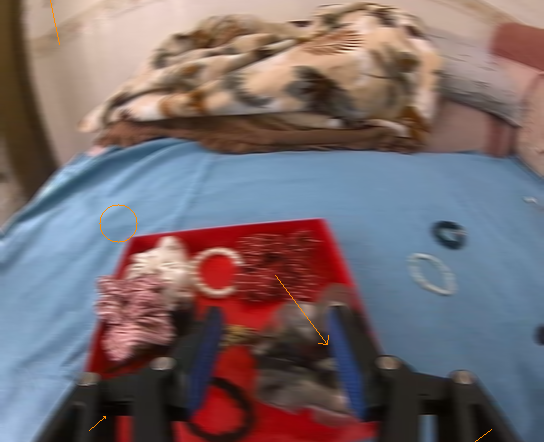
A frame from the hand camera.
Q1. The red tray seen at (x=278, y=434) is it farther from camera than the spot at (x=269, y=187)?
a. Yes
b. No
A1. b

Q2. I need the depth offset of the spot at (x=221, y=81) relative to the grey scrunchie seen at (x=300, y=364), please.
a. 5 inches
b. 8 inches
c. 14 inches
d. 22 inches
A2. c

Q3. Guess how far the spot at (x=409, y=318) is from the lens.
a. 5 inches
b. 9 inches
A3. b

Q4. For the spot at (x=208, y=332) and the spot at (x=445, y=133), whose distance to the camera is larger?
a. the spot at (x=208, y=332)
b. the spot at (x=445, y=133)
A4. b

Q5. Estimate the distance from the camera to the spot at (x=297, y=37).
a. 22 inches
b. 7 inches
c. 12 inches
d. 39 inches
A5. a

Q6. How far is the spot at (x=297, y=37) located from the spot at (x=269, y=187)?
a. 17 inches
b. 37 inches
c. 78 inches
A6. a

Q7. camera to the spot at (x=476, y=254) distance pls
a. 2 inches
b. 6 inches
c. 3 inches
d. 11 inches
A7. d

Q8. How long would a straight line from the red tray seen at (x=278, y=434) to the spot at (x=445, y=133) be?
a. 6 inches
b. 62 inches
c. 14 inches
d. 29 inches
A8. d

